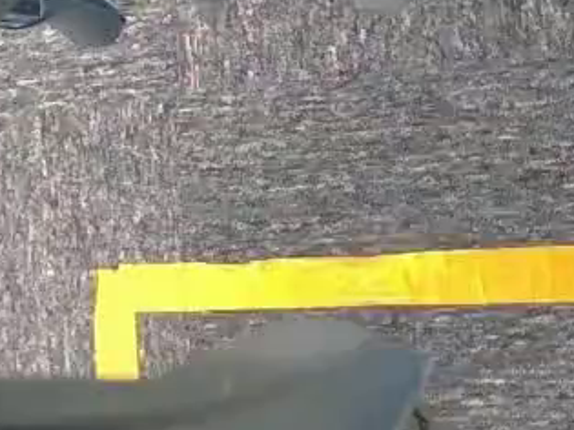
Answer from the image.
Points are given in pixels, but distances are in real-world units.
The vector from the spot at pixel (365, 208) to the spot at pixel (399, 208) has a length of 2.6 centimeters.
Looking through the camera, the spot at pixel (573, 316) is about 59.3 centimeters away.
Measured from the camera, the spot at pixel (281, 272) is 63.8 centimeters away.
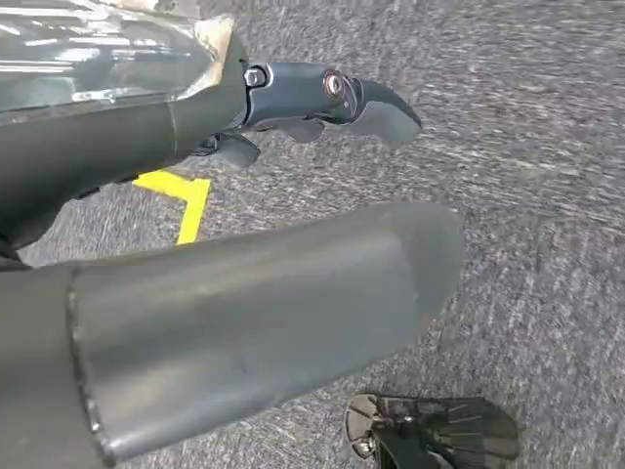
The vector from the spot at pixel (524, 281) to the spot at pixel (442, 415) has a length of 19.7 centimeters.
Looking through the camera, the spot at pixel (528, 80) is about 56.6 centimeters away.
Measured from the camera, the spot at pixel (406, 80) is 63.6 centimeters away.
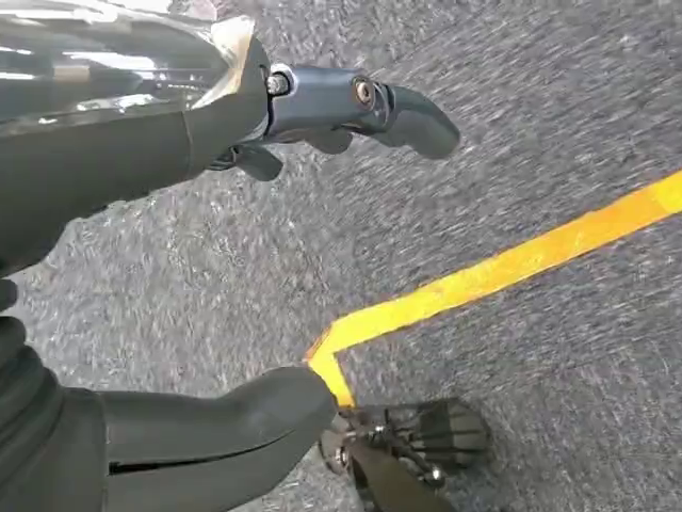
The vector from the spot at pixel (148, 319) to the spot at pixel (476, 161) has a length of 55.3 centimeters.
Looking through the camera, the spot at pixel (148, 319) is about 73.9 centimeters away.
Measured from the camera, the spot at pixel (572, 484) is 54.9 centimeters away.
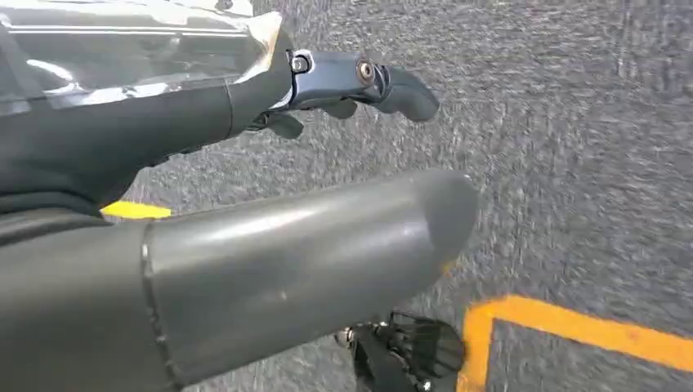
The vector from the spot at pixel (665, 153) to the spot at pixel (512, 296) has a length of 29.3 centimeters.
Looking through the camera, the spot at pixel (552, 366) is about 51.3 centimeters away.
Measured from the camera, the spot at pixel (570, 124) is 54.2 centimeters away.
